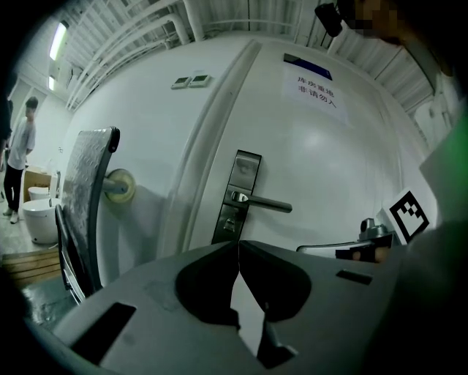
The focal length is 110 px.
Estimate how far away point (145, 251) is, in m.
0.312
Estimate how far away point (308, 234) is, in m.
0.263
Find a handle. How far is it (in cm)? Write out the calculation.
Location: (238, 197)
Endpoints: (231, 195), (291, 209)
Span in pixels = sqrt((291 - 231)**2 + (209 - 195)**2) = 62 px
Physical span ~ 13.2 cm
Depth = focal length * physical span / span in pixels = 110 * 13.2 / 62 = 23.4 cm
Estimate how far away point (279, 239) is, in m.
0.268
